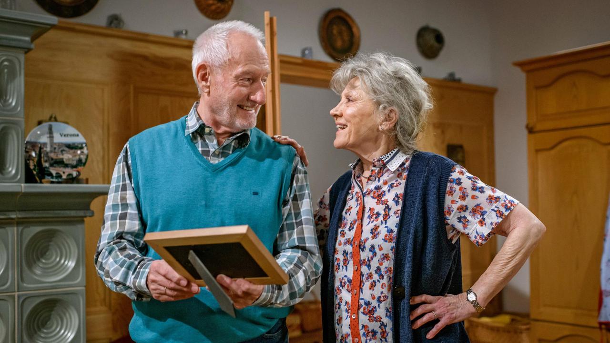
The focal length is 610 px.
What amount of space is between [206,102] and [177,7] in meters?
2.72

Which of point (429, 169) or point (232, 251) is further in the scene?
point (429, 169)

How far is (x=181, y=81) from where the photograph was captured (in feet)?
13.4

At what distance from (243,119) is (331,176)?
375 cm

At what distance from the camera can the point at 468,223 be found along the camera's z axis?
1.75 m

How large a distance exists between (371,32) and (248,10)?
1.28 meters

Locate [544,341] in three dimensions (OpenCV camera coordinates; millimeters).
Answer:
(1838, 1301, 4699)

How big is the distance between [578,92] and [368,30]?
1.79m

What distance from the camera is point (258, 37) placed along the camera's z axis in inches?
68.7

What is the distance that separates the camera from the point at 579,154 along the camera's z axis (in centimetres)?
451

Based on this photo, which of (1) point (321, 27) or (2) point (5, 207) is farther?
(1) point (321, 27)

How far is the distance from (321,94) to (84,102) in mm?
2249

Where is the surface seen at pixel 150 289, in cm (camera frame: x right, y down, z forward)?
(-36, 28, 144)

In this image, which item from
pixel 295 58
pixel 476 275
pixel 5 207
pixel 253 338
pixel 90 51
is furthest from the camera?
pixel 476 275

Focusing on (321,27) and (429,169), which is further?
(321,27)

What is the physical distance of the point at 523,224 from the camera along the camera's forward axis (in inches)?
70.1

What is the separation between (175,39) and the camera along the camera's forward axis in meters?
4.02

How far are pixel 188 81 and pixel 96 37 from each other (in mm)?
654

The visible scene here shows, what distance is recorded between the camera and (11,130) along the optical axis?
2.57 metres

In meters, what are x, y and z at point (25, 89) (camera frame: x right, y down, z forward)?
(-1.59, -0.47, 3.49)

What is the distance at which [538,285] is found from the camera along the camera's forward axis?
15.5ft

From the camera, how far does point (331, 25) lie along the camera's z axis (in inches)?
200

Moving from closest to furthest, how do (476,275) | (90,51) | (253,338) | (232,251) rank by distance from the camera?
(232,251) < (253,338) < (90,51) < (476,275)
